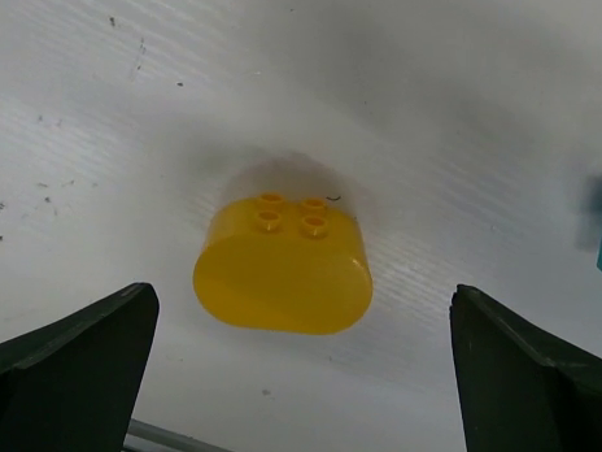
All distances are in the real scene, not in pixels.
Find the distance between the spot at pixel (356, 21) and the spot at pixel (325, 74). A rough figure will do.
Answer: 20 millimetres.
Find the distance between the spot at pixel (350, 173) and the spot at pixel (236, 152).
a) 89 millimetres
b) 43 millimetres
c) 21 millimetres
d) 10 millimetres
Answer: b
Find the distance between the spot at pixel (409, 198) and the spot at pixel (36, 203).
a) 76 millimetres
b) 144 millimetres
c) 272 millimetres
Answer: b
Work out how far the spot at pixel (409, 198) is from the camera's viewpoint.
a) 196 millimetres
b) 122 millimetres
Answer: a
